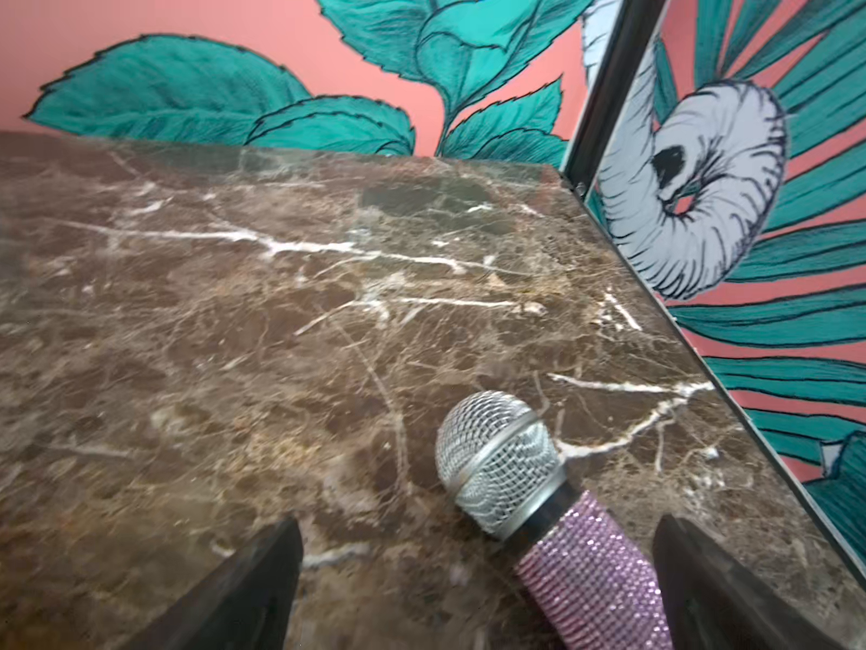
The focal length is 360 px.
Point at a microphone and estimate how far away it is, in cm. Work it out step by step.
Position in the image: (586, 572)
Edges: (517, 562), (597, 501)
Apparent span = sqrt((597 - 517)**2 + (562 - 501)**2) = 101 px
Actual span ~ 3.7 cm
Depth = focal length * actual span / apparent span = 360 * 3.7 / 101 = 13.2 cm
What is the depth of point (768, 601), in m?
0.065
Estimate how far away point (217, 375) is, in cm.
18.8
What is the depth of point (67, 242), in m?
0.223
